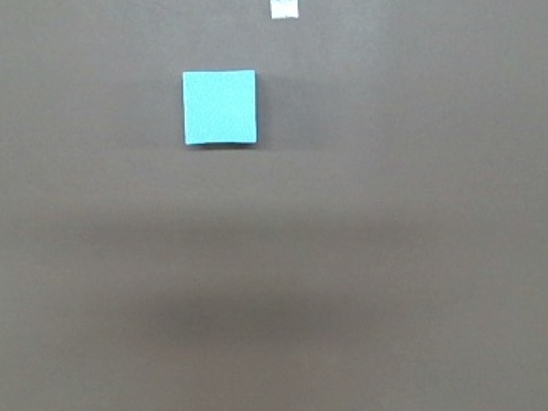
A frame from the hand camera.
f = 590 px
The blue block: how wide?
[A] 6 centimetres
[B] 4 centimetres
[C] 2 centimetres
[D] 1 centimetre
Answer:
A
